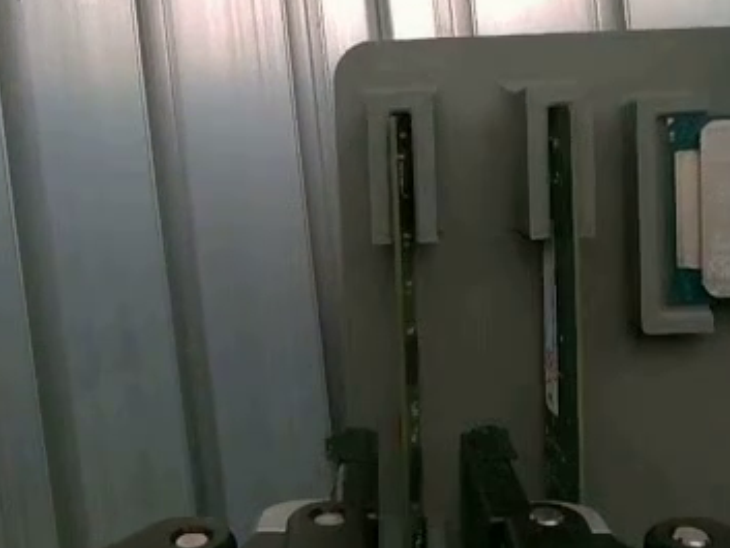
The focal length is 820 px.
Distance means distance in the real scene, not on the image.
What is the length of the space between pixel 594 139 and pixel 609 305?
0.137 ft

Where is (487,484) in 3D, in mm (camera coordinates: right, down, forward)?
(18, 31, 124)

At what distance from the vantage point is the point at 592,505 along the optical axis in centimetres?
21.4

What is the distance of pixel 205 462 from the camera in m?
0.225

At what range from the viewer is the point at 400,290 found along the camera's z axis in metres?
0.188

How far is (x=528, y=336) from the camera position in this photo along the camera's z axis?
0.683 ft

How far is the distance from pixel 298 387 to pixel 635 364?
0.088m

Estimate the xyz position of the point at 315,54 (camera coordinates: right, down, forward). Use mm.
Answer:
(-13, -58, 211)

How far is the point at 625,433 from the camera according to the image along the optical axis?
8.30 inches

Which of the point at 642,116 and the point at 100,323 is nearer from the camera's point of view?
the point at 642,116

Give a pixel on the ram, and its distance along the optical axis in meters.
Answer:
(404, 313), 0.192 meters

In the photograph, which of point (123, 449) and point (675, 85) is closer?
point (675, 85)

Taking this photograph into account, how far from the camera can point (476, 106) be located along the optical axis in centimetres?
20.1

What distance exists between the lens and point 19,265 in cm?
22.0

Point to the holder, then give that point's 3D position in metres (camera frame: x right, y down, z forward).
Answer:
(482, 375), at (0.030, 0.025, 0.210)

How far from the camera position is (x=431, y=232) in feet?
0.603

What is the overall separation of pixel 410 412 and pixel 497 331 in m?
0.030

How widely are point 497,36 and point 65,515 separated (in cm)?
17.3
